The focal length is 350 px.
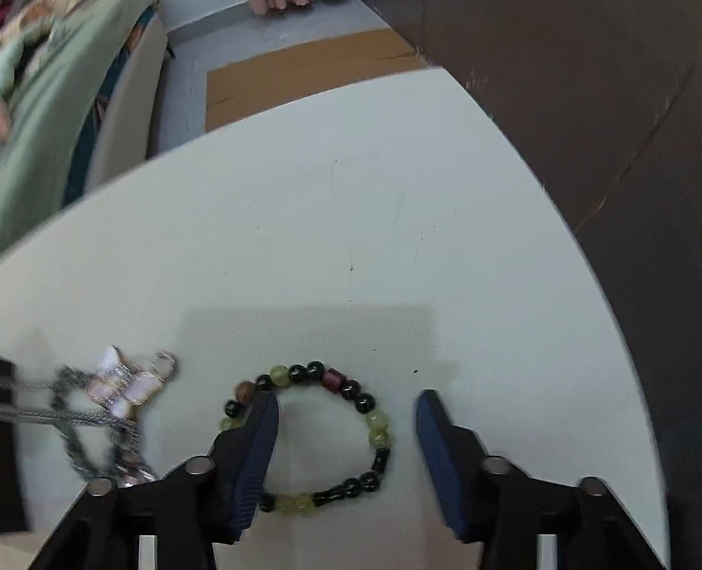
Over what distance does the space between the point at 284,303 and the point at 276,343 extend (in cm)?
1.7

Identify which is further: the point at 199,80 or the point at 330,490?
the point at 199,80

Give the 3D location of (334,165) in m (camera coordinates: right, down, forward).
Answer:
(-0.008, -0.060, 0.168)

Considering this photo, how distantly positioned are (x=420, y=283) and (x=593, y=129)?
517mm

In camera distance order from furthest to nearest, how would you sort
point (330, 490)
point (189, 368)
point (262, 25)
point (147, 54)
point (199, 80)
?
point (262, 25) > point (199, 80) > point (147, 54) > point (189, 368) > point (330, 490)

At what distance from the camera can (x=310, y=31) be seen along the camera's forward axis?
1.033 m

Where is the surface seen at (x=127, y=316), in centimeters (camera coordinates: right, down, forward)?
(-11.3, 1.4, 14.8)

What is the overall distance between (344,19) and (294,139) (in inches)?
51.12

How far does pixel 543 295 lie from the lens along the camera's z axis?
131 millimetres

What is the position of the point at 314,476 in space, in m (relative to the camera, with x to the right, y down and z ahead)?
(-0.014, 0.071, 0.115)

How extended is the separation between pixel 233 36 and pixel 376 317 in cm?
150.5

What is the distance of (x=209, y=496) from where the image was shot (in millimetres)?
64

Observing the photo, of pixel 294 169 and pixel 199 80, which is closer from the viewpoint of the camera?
pixel 294 169

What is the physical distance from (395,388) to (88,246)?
0.647ft

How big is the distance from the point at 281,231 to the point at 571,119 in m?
0.570

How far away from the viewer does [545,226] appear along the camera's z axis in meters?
0.143

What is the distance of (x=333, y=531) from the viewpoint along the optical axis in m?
0.106

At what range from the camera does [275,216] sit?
0.525 feet

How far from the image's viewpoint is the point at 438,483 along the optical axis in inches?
3.12

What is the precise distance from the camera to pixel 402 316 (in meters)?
0.135

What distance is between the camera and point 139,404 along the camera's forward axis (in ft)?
0.426

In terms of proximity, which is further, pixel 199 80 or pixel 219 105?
pixel 199 80

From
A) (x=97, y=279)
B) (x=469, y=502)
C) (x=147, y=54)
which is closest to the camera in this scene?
(x=469, y=502)
